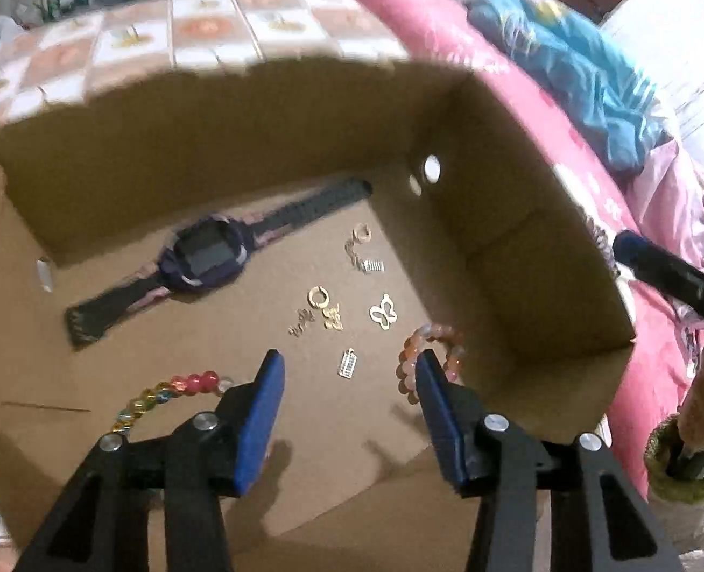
Query: Which is the closer of the two, the tiled-pattern bedspread located at [206, 28] or the open cardboard box located at [534, 262]?
Result: The open cardboard box.
Query: Which is the closer of the two, the point at [351, 554] or the point at [405, 91]?
Result: The point at [351, 554].
Query: Which is the closer of the two, the point at [443, 106] or the point at [333, 448]?
Result: The point at [333, 448].
Query: Which is the closer of the two, the point at [333, 402] or the point at [357, 38]?
Result: The point at [333, 402].
Query: At what distance from the camera does the point at [546, 254] appear?
Result: 196 mm.
Query: How far is the tiled-pattern bedspread located at [206, 28] away from the open cardboard box located at [534, 262]?
Result: 418 mm.
Query: In the actual world, the point at [546, 254] is how far from the point at [405, 91]?
Result: 142 mm.
